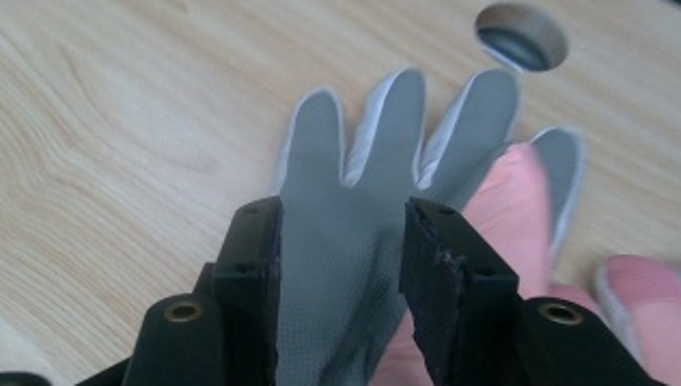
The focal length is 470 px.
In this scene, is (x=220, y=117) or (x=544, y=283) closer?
(x=544, y=283)

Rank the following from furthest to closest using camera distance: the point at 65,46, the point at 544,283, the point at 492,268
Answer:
the point at 65,46, the point at 544,283, the point at 492,268

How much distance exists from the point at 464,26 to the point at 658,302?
161mm

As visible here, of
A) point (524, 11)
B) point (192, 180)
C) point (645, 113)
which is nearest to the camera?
point (192, 180)

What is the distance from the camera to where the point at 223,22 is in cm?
23.4

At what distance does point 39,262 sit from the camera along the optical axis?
16.4 centimetres

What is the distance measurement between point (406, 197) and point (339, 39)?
0.11m

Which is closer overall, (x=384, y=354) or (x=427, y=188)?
(x=384, y=354)

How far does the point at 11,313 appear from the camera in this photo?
0.504ft

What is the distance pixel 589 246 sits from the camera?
0.21m

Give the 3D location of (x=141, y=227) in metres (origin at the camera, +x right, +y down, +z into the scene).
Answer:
(-0.078, 0.013, 0.177)

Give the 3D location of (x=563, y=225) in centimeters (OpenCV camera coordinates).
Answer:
(8.1, 1.2, 17.9)

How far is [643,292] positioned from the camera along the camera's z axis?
169mm

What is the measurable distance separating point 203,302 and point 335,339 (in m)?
0.06

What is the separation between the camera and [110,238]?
0.567ft

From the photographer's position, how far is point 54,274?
6.40 inches

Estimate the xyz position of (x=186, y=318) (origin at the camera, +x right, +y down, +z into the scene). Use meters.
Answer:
(-0.023, 0.019, 0.067)

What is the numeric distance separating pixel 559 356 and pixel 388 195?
109mm

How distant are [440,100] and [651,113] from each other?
0.11 metres

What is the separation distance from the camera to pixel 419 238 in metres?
0.10

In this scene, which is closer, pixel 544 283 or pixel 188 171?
pixel 544 283

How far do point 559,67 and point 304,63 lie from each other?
13.2 centimetres

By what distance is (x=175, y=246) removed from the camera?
0.17 metres
